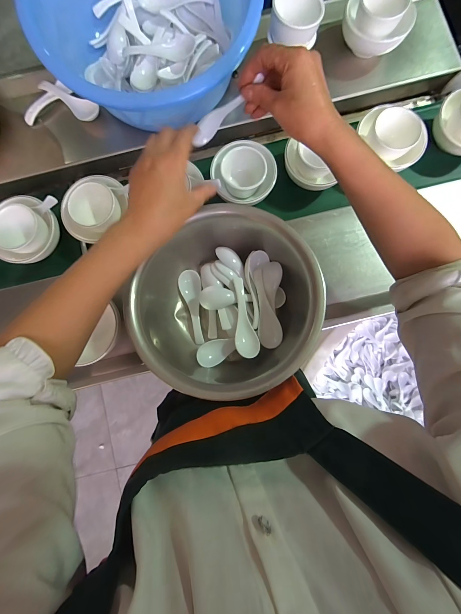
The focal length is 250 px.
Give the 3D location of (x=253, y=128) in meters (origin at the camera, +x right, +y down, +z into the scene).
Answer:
(0.044, -0.339, 0.467)

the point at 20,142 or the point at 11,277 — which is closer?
the point at 20,142

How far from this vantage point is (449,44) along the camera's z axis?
44.6 centimetres

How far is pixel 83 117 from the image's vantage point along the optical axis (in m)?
0.429

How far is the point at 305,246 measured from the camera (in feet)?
1.053

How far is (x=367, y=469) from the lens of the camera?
0.593ft

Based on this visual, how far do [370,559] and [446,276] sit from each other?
241 mm

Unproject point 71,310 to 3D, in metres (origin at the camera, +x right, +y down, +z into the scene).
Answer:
(-0.157, 0.003, 0.245)

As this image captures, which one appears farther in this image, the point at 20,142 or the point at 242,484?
the point at 20,142

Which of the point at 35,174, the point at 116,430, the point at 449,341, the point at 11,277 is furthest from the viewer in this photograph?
the point at 116,430

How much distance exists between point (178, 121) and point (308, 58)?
22.5cm

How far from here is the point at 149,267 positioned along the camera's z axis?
355 mm

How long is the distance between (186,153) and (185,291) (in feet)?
0.657

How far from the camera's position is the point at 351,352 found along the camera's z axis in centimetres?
96.5

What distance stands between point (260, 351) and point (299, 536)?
0.741ft

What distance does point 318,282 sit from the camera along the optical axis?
316 millimetres

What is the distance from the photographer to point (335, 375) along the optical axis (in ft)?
3.286

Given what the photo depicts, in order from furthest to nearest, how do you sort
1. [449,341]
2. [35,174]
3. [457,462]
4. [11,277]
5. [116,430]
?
1. [116,430]
2. [11,277]
3. [35,174]
4. [449,341]
5. [457,462]

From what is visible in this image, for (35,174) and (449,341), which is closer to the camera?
(449,341)

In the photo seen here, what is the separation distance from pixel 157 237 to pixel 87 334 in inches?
5.17

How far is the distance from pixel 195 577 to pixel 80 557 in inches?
4.18

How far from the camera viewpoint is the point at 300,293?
0.352 metres

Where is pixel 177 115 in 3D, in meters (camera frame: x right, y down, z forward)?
(-0.082, -0.300, 0.385)
